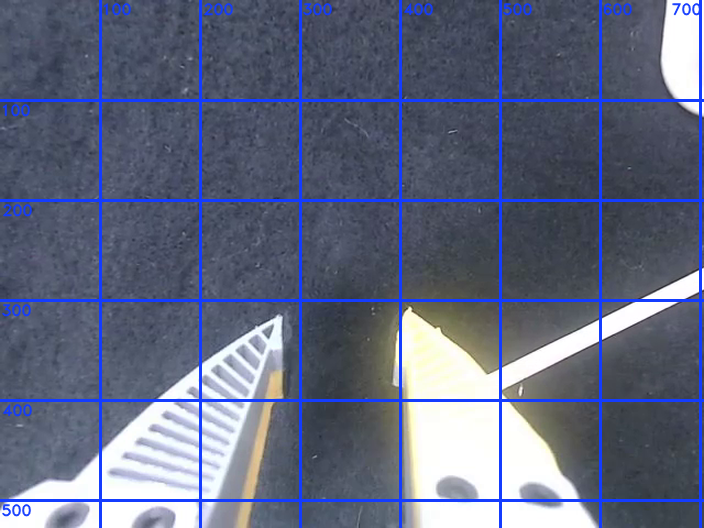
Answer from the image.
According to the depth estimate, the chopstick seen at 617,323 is 6.2 inches from the camera.
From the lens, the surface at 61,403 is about 5.5 inches away.
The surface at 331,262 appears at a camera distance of 6.0 inches.
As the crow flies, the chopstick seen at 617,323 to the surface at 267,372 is 4.4 inches.
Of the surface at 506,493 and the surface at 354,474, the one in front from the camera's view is the surface at 506,493.
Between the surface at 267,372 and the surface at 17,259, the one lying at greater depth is the surface at 17,259.
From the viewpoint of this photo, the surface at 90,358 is 5.6 inches away.
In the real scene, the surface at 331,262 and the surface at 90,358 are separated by 2.9 inches, point to point.
